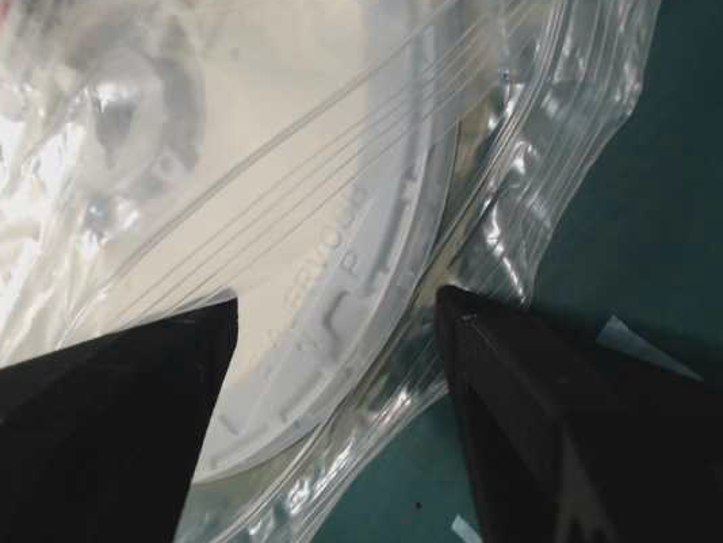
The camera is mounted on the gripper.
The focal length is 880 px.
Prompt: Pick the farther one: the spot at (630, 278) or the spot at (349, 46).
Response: the spot at (349, 46)

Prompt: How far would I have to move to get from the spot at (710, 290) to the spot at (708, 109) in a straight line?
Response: about 0.029 m

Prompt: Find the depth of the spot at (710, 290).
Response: about 0.142 m

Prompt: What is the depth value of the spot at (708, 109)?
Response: about 0.143 m

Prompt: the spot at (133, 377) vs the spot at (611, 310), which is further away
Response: the spot at (611, 310)

